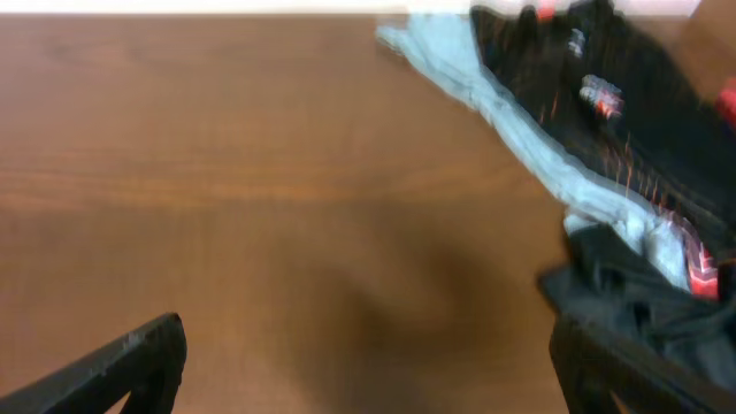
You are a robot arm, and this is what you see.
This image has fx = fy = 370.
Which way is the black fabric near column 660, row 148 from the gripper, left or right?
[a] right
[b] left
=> a
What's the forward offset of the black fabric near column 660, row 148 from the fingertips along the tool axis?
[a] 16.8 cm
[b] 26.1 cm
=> b
